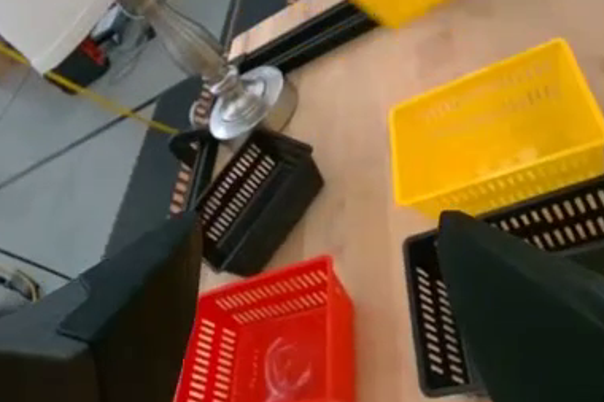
**Question:** The yellow basket at (499, 137) is fixed in place; which horizontal direction should the red basket at (269, 366) be shifted to reach it?
**Answer:** Right

**Question:** Across the image, toward the black basket at (277, 202), which way does the yellow basket at (499, 137) need to go? Left or right?
**Answer:** Left

**Question:** is the yellow basket at (499, 137) down or up from the black basket at (277, 202) in the photo? one word answer
**Answer:** Up

